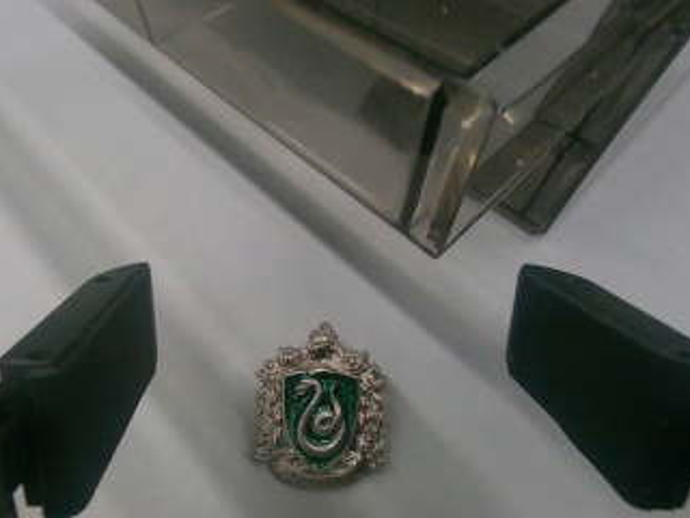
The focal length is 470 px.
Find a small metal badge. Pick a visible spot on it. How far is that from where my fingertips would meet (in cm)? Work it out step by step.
Where the fingertips would meet: at (316, 286), depth ≈ 11.2 cm
Small metal badge: at (320, 447), depth ≈ 11.4 cm
Forward = object depth - fingertip depth = 11.4 - 11.2 = 0.2 cm
Right of the fingertips ≈ 0.1 cm
Down from the fingertips ≈ 3.9 cm
Straight-line distance = sqrt(forward^2 + right^2 + down^2) = sqrt(0.2^2 + 0.1^2 + 3.9^2) = 3.9 cm
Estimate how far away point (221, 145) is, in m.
0.184
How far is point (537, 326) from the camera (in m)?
0.086
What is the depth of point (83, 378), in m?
0.066
